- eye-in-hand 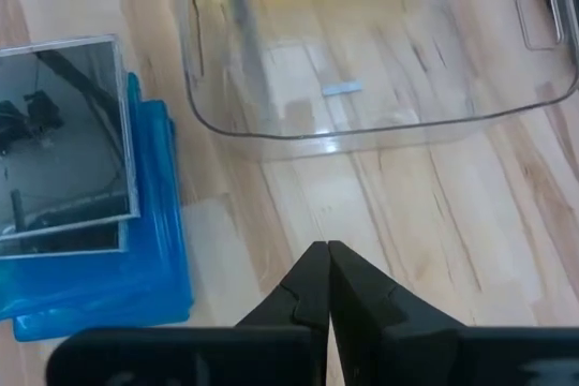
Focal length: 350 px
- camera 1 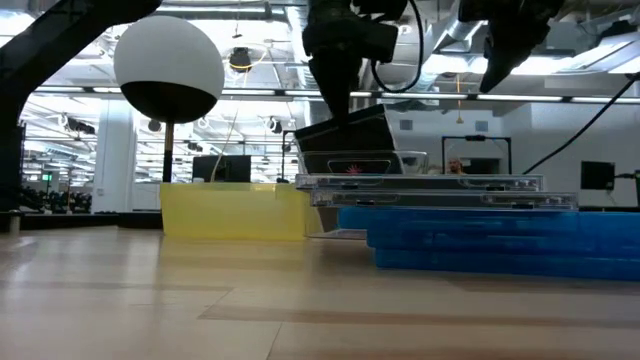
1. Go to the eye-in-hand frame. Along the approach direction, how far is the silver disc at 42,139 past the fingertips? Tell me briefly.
15.6cm or so.
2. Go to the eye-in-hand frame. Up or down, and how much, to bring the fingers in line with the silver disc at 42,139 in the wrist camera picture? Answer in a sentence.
I'd say 0.5cm up.
